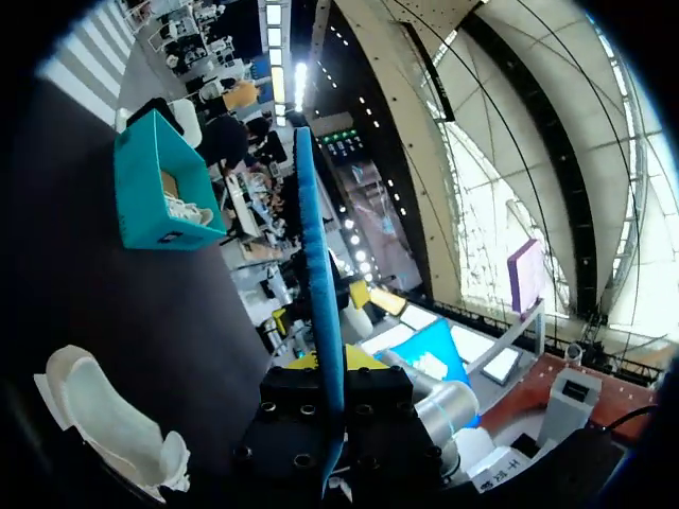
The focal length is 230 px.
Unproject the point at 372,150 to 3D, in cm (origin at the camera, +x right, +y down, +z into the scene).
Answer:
(114.2, -351.4, 650.4)

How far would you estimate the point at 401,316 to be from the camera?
5.29 meters

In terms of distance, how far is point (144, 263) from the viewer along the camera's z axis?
1.185ft

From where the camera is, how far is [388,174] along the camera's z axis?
21.028 ft

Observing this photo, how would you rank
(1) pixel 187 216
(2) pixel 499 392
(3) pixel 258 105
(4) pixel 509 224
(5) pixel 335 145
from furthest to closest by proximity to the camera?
(5) pixel 335 145
(3) pixel 258 105
(4) pixel 509 224
(2) pixel 499 392
(1) pixel 187 216

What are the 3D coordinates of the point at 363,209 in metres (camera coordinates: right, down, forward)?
(0.793, -1.531, 6.648)

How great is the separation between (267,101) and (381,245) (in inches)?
219.28

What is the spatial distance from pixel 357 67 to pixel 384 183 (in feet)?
12.82

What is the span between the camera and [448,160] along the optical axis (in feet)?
16.48

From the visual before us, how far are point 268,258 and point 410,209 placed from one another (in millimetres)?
4260

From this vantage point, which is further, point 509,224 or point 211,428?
point 509,224

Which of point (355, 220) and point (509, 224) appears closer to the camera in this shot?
point (509, 224)

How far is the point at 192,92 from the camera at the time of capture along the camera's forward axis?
3037 mm

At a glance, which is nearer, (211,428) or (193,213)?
(211,428)

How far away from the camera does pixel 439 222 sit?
18.127 ft

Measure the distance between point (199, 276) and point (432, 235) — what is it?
234.46 inches

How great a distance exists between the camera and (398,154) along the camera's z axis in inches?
220.41

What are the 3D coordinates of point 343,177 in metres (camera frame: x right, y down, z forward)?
(0.186, -2.527, 6.565)

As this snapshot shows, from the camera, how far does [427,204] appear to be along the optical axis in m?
5.54

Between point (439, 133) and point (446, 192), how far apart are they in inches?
66.01

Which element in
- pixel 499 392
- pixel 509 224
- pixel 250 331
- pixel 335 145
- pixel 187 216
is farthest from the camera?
pixel 335 145

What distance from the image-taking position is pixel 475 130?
153.49 inches

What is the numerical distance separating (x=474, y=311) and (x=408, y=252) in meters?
2.73
